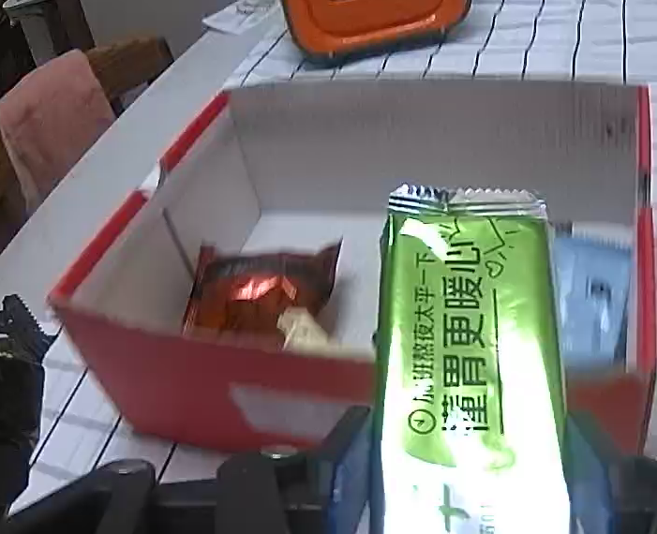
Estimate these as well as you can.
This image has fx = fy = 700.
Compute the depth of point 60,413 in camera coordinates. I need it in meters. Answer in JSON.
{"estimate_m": 0.420}

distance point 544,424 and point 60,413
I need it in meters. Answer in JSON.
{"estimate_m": 0.366}

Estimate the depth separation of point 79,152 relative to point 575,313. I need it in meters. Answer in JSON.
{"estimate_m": 0.503}

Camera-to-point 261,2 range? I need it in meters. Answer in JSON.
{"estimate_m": 0.889}

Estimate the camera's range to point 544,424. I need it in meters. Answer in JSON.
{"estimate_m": 0.130}

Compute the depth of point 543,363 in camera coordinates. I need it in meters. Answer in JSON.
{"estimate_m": 0.139}

